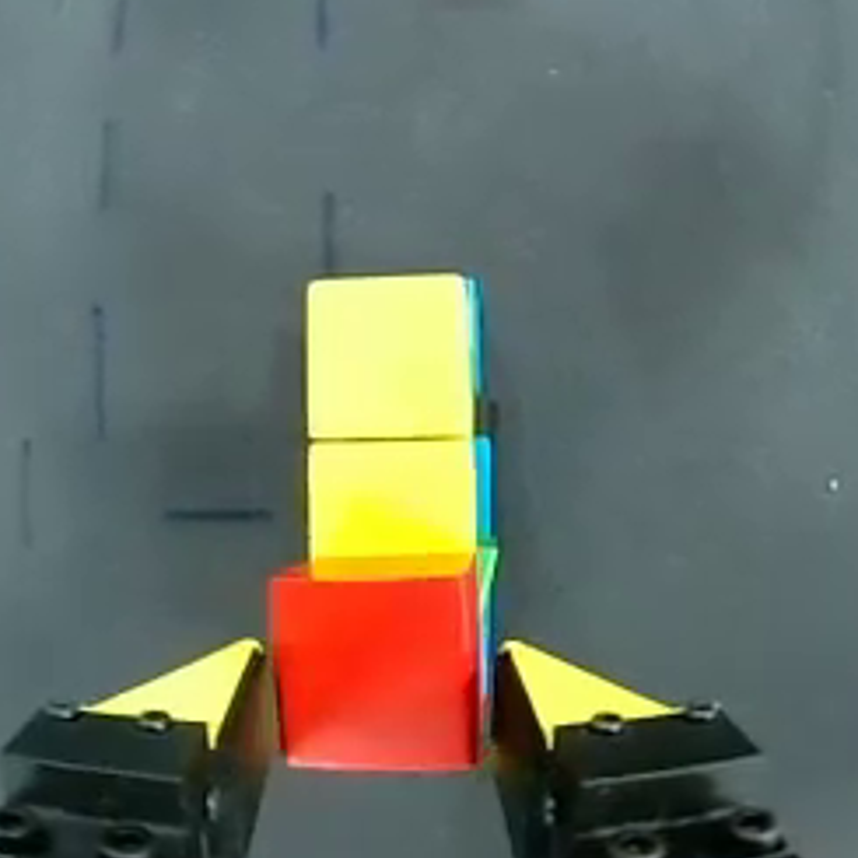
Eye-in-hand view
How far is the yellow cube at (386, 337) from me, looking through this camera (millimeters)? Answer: I'd say 138 millimeters.
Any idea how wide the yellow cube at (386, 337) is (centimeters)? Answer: Something like 3.2 centimeters.
